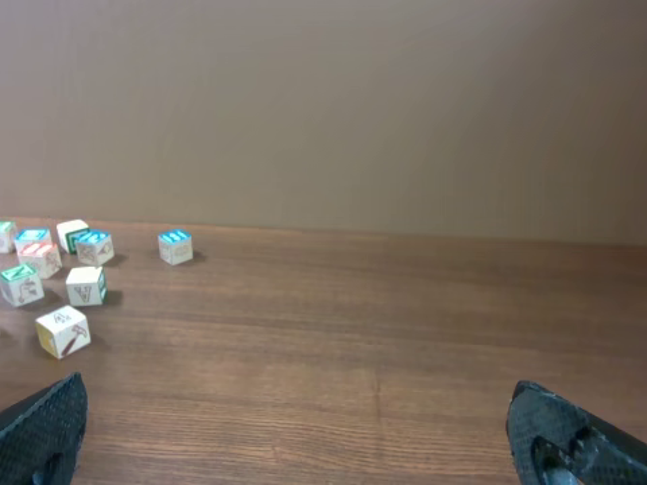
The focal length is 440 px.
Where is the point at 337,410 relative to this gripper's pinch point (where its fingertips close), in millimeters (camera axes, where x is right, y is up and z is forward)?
(16, -94, 242)

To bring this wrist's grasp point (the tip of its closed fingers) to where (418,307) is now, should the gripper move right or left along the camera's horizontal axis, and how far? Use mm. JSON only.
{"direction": "right", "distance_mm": 107}

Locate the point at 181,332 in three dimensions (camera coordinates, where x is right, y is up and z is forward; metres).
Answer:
(-0.135, -0.085, 0.406)

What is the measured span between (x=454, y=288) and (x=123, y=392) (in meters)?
0.37

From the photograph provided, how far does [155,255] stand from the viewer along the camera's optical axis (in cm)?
53.8

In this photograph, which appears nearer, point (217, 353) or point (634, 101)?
point (217, 353)

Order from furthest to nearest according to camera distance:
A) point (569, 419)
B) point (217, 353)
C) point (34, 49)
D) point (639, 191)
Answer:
point (639, 191) → point (34, 49) → point (217, 353) → point (569, 419)

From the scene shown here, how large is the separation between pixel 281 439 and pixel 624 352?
1.135ft

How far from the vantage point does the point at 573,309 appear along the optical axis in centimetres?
50.0

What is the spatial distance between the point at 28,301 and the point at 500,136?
599mm

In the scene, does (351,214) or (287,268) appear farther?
(351,214)

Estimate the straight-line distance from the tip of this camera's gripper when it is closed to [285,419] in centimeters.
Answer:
25.0

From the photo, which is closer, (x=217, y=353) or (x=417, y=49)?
(x=217, y=353)

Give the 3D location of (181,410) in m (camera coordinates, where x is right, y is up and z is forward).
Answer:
(-0.107, -0.126, 0.323)

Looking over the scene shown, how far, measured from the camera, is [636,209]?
65.0 cm

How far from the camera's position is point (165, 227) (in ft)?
2.02

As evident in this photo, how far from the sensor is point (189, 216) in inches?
24.95

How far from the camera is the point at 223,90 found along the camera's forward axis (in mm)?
558

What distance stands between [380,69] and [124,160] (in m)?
0.37

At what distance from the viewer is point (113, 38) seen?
0.53 m

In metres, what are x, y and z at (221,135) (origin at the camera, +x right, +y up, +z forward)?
(-0.138, 0.145, 0.584)

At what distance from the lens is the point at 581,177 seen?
0.63 m

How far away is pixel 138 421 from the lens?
0.31m

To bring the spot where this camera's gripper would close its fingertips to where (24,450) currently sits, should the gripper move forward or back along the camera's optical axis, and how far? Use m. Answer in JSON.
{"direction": "back", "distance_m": 0.024}

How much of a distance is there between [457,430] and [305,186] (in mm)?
385

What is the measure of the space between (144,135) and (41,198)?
0.629 feet

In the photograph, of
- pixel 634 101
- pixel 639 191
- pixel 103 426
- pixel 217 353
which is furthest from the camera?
pixel 639 191
